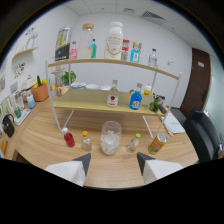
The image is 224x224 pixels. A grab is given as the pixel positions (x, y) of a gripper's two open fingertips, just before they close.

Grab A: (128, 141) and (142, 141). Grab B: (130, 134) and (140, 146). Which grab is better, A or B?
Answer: A

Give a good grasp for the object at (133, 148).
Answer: [[126, 140], [144, 142]]

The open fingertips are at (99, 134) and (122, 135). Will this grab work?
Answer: Yes

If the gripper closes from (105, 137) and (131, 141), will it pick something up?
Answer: No

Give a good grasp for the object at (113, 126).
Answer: [[99, 132], [123, 135]]

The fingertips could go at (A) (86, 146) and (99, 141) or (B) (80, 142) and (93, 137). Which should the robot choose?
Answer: B

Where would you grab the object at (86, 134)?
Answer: [[78, 137], [93, 141]]

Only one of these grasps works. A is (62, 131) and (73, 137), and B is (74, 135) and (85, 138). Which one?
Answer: A

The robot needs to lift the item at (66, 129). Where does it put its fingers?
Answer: [[62, 133], [72, 135]]

